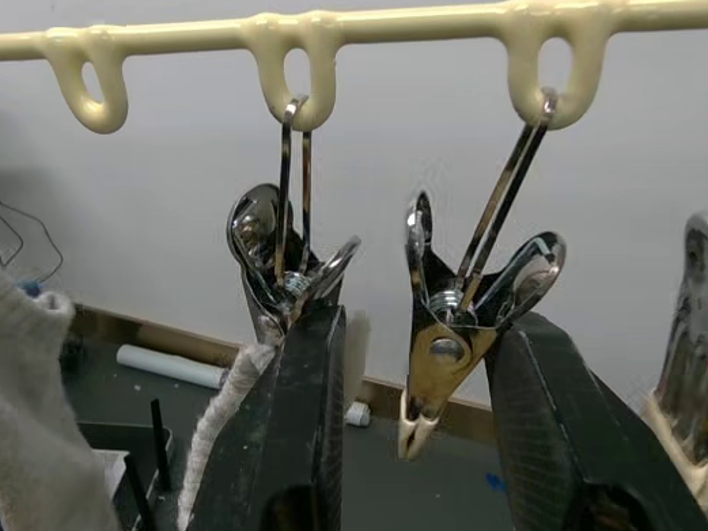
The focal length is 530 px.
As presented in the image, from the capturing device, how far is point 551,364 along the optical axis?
7.6 centimetres

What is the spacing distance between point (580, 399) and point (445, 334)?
1.02 inches

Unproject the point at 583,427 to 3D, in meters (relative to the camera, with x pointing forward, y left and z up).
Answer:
(0.066, -0.029, -0.020)

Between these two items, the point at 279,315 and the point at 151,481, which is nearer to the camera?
the point at 279,315

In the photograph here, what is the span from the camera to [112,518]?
0.203 meters

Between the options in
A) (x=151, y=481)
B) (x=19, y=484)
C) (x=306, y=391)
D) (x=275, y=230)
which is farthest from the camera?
(x=151, y=481)

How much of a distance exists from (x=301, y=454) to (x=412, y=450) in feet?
0.187

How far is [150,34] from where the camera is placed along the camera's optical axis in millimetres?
108

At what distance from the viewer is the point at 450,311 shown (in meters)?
0.091

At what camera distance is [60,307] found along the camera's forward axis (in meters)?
0.215

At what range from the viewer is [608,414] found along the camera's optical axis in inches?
2.65

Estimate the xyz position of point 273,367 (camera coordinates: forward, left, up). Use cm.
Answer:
(7.8, 1.2, -1.5)

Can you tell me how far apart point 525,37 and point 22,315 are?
169 mm

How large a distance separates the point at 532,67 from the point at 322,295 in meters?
0.057

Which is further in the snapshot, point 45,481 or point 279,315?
point 45,481

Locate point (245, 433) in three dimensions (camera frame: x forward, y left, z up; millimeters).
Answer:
(68, 14, -21)

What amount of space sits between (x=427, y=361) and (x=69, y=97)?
10.0 centimetres

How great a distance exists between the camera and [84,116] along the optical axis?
0.403ft

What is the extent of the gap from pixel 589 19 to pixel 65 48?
0.345ft

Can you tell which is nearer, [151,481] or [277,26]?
[277,26]

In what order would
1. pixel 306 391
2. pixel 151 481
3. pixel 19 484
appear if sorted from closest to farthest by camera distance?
1. pixel 306 391
2. pixel 19 484
3. pixel 151 481

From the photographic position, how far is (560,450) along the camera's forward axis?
6.5 cm

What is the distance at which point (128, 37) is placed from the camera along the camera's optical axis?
0.359 ft
